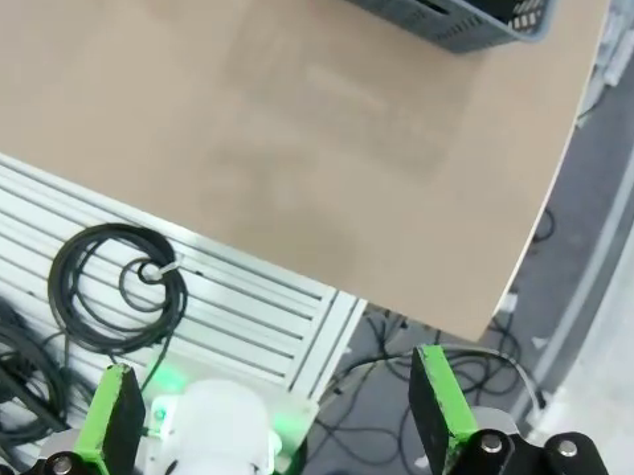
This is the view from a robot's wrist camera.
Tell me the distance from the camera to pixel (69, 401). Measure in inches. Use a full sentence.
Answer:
The distance from the camera to pixel (69, 401) comes out to 22.9 in.
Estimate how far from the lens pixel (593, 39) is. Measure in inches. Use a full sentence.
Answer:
The estimated depth of pixel (593, 39) from the camera is 18.6 in.
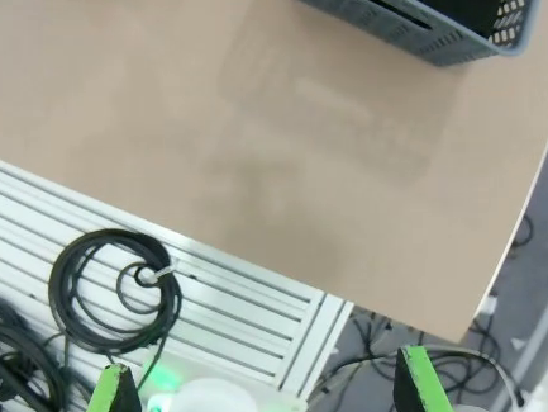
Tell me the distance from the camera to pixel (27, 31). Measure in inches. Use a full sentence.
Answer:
The distance from the camera to pixel (27, 31) comes out to 16.4 in.
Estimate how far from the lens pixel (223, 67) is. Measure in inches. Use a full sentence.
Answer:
The estimated depth of pixel (223, 67) from the camera is 17.3 in.
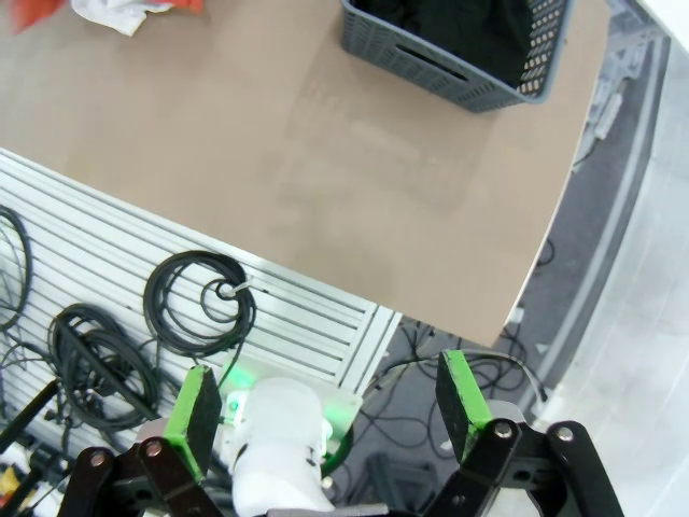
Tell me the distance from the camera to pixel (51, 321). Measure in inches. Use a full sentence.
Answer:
The distance from the camera to pixel (51, 321) comes out to 22.4 in.
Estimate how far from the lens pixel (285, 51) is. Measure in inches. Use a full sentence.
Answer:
The estimated depth of pixel (285, 51) from the camera is 16.0 in.
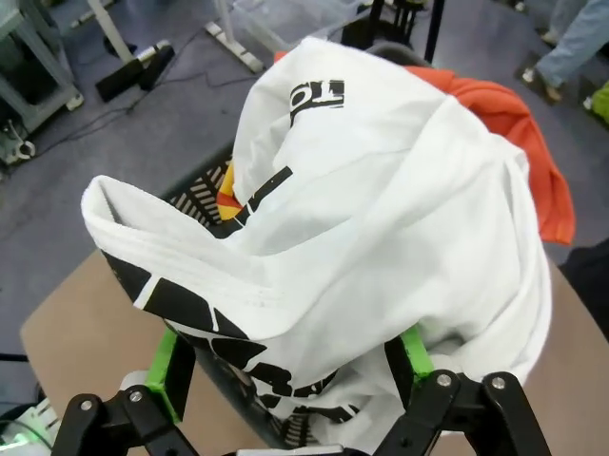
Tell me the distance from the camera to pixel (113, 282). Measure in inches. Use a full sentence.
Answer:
The distance from the camera to pixel (113, 282) comes out to 14.2 in.
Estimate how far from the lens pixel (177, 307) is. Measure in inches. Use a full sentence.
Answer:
The estimated depth of pixel (177, 307) from the camera is 3.6 in.
